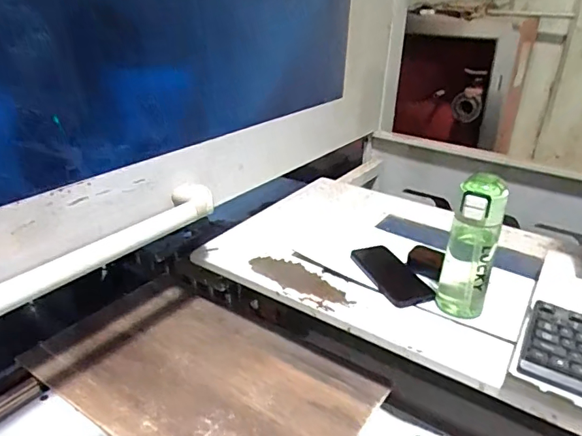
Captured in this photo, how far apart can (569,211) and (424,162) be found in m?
0.38

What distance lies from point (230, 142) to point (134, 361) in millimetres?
458

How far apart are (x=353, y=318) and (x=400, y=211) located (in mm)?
384

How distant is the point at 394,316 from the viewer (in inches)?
30.65

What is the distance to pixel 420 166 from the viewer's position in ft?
4.47

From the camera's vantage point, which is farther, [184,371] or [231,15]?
[184,371]

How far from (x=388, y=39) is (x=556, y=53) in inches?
23.30

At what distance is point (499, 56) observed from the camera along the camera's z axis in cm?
137.1

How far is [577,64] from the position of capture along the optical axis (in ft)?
4.68

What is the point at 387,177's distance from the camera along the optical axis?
138.4cm

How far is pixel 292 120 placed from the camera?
3.570 ft

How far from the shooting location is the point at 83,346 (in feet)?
2.86

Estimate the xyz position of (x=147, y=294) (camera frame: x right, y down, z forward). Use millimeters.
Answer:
(-316, 168, 1029)

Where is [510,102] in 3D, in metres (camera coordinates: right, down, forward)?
(0.691, -0.364, 1.511)

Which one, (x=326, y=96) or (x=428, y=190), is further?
(x=428, y=190)

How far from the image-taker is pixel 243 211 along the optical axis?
4.271ft

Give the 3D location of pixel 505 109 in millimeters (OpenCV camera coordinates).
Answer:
(684, -348, 1531)

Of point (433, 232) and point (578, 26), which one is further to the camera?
point (578, 26)

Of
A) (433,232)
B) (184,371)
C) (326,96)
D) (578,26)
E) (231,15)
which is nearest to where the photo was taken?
(231,15)

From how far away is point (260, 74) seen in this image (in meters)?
0.87

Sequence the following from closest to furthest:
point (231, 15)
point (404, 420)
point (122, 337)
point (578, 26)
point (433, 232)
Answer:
point (231, 15) → point (404, 420) → point (122, 337) → point (433, 232) → point (578, 26)

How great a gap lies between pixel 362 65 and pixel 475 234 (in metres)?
0.62

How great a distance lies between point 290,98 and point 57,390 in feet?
2.35
